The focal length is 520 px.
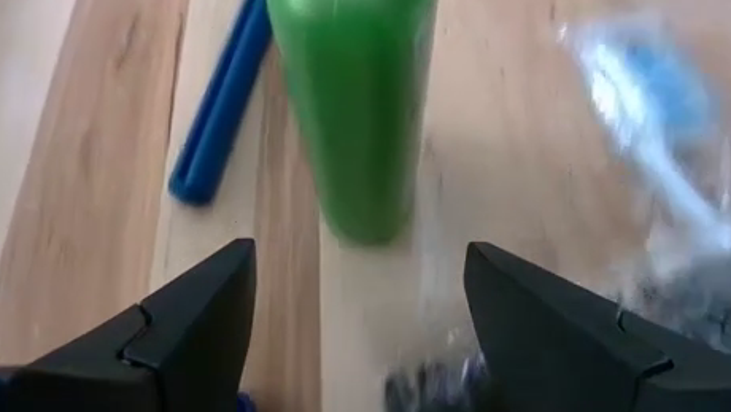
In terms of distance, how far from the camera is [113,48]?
0.538 ft

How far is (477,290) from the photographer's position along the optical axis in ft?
0.342

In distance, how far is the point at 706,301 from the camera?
0.354ft

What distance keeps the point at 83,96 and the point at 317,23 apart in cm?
12.5

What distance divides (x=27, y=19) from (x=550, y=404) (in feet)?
0.657

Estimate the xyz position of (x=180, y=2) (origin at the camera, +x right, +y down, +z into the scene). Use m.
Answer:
(-0.065, -0.071, 0.172)

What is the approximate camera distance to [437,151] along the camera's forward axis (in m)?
0.142

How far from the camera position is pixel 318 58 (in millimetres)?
69

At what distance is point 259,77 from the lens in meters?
0.156

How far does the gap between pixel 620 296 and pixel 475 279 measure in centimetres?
4.1

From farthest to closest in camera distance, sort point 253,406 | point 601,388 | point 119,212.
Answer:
1. point 119,212
2. point 253,406
3. point 601,388

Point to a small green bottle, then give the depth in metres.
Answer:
(351, 51), 0.068 metres

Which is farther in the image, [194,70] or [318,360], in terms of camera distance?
[194,70]

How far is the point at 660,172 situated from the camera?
0.136 meters

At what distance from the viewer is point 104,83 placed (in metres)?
0.158

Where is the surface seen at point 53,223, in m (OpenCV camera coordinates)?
(-0.088, 0.005, 0.137)

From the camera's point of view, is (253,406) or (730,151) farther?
(730,151)

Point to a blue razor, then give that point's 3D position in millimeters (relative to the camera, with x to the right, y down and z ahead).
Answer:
(221, 93), at (-43, -34, 149)
